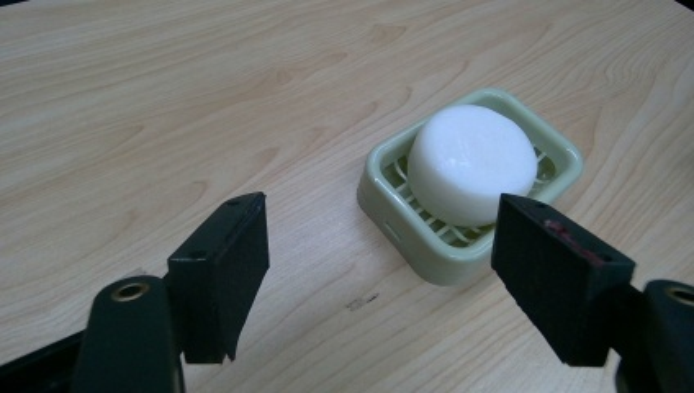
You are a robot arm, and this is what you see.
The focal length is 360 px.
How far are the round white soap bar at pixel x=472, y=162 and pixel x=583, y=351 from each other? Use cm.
12.0 cm
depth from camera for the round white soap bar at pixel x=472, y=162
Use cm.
17.9 cm
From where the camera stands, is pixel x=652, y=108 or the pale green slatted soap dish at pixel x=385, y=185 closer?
the pale green slatted soap dish at pixel x=385, y=185
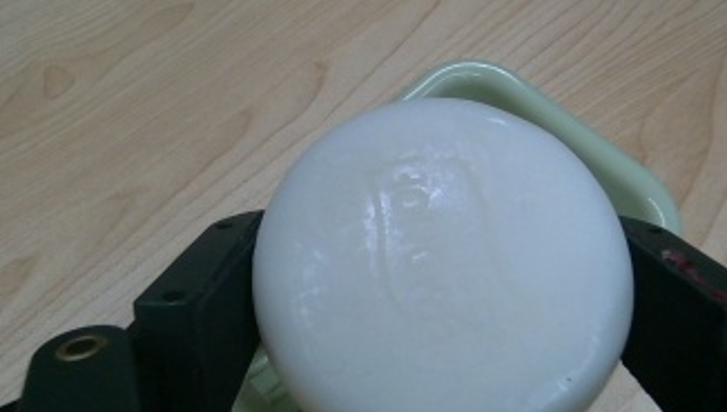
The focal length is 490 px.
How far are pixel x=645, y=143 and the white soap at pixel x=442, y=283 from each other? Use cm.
13.3 cm
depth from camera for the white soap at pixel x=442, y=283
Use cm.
7.3 cm
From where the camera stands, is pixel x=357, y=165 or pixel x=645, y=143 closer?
pixel x=357, y=165
